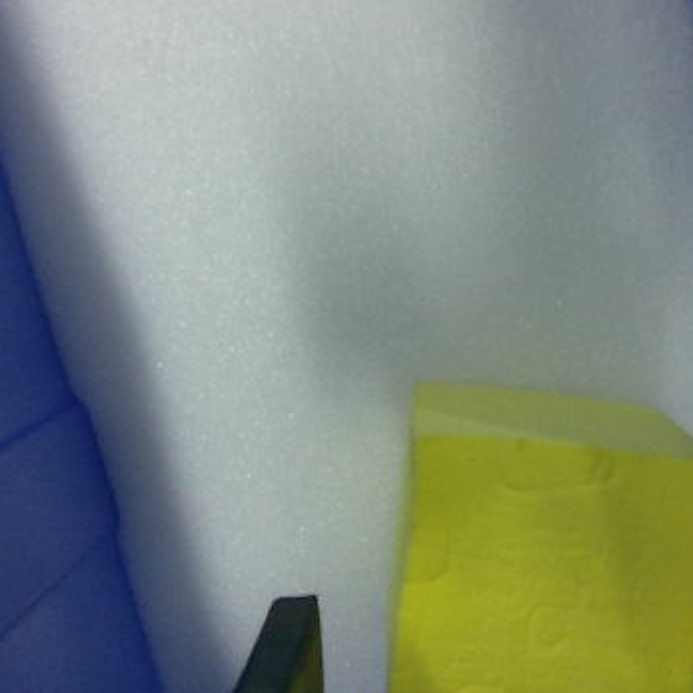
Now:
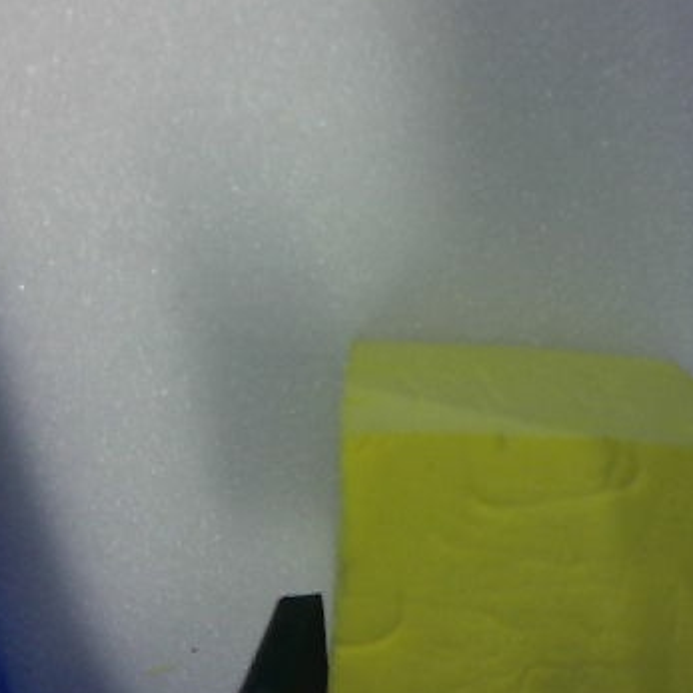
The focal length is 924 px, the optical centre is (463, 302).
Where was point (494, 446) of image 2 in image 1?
[521, 450]
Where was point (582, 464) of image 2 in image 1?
[580, 463]
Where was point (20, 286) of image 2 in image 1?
[174, 347]
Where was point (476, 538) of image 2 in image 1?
[509, 513]
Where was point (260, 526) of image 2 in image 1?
[345, 530]
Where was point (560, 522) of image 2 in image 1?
[566, 503]
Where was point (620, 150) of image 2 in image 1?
[615, 245]
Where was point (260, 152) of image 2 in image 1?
[350, 249]
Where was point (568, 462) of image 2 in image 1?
[571, 461]
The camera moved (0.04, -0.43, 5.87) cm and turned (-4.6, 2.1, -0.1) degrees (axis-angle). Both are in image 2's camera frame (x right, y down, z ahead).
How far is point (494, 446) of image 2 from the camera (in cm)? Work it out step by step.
In image 1: (521, 450)
Lens distortion: small
Without the rotation = (521, 450) rotated by (4.6, -2.1, 0.1) degrees = (486, 375)
Parallax in y = 375 − 446 = -71 px
Pixels from centre = 375 − 302 = 73 px
Depth = (focal length × move down − pixels from centre × move ahead) ÷ parallax = (924 × (-0.43) − 73 × 5.87) ÷ (-71) = (-397.32 − 428.51) ÷ (-71) = -825.83 ÷ (-71) = 11.6 cm
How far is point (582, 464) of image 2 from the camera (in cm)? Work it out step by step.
In image 1: (580, 463)
Lens distortion: small
Without the rotation = (580, 463) rotated by (4.6, -2.1, 0.1) degrees = (544, 387)
Parallax in y = 387 − 464 = -77 px
Pixels from centre = 387 − 302 = 85 px
Depth = (focal length × move down − pixels from centre × move ahead) ÷ parallax = (924 × (-0.43) − 85 × 5.87) ÷ (-77) = (-397.32 − 498.95) ÷ (-77) = -896.27 ÷ (-77) = 11.6 cm
